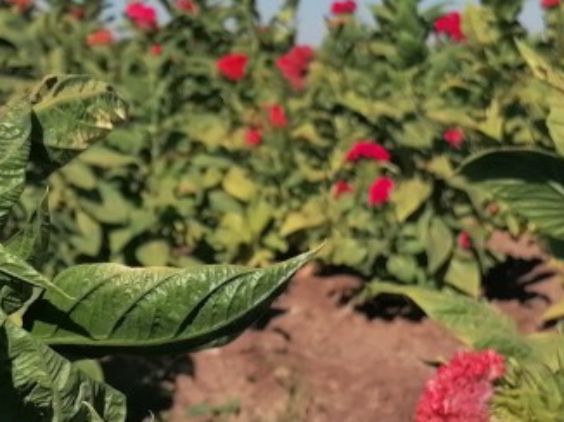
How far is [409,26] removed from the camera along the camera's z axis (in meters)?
8.84

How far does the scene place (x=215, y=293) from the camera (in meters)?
1.31

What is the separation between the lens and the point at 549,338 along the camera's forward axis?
292 cm

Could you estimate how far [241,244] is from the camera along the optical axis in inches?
323

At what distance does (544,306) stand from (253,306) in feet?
19.8

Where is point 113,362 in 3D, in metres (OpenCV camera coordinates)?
(-0.88, 0.79, 6.01)

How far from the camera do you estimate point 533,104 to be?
267 inches

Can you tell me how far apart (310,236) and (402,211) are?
1.07 metres

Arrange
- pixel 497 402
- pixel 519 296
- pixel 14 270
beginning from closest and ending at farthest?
pixel 14 270 < pixel 497 402 < pixel 519 296

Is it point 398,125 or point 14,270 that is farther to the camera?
point 398,125

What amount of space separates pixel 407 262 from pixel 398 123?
3.65 feet

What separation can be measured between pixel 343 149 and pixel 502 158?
571cm

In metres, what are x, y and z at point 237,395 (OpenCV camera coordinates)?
(-0.23, 0.95, 6.00)

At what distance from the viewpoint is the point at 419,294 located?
2.74 metres

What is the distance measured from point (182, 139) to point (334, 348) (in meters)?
2.49

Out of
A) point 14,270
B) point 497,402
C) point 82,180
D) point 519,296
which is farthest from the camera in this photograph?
point 519,296

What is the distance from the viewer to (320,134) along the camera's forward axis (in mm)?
8733

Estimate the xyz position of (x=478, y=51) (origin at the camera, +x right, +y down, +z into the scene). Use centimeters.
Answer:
(128, -104, 763)

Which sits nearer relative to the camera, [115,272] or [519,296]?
[115,272]

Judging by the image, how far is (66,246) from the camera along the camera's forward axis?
629cm

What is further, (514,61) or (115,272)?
(514,61)

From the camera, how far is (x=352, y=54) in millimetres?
11013

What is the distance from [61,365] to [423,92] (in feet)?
24.1
